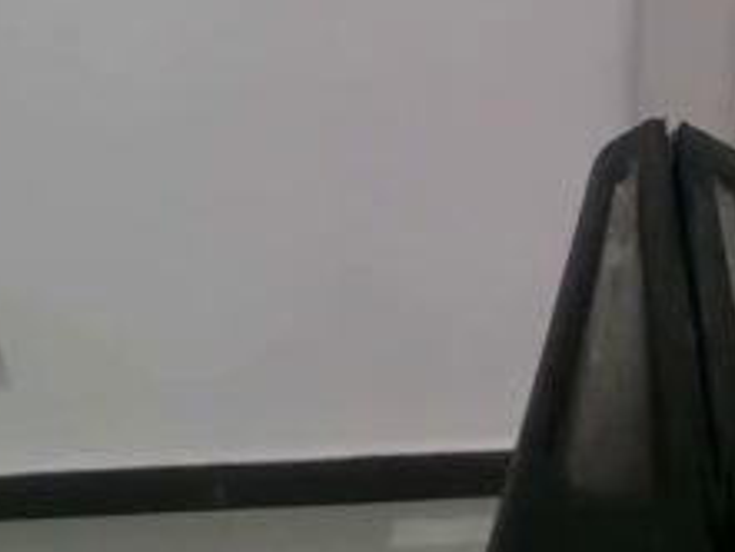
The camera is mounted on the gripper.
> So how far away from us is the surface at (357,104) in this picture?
Looks like 29.8 inches.
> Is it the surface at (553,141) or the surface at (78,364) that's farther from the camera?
The surface at (78,364) is the farther one.
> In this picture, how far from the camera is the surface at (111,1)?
28.2 inches, roughly.
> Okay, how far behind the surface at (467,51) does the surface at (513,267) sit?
5.5 inches.
